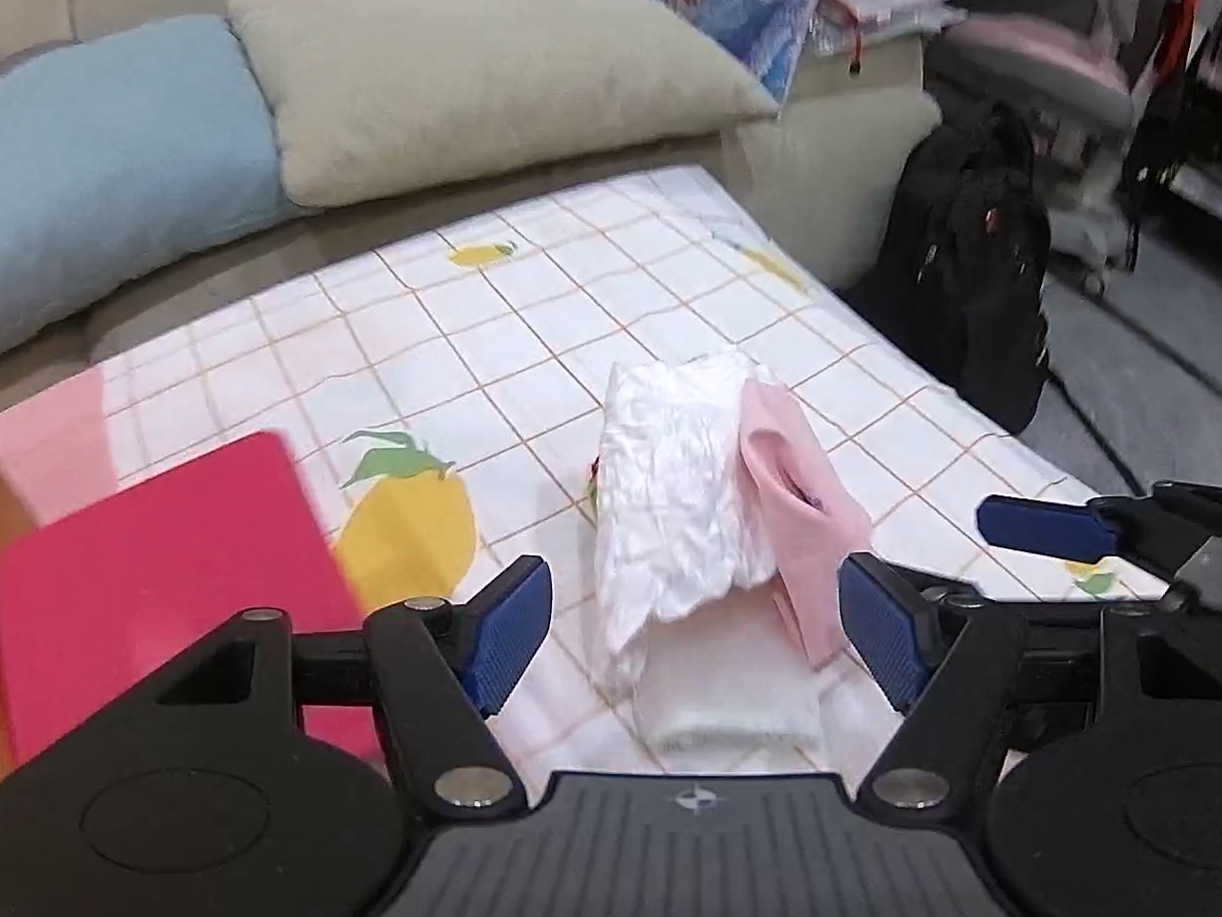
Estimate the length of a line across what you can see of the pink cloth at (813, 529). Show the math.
Real span ≈ 12.1 cm
Edge pixels: (772, 384), (845, 640)
Span in pixels = √((845 - 772)² + (640 - 384)²) = 266 px
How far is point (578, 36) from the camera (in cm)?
59.4
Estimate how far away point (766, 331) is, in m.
0.47
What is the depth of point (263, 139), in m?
0.47
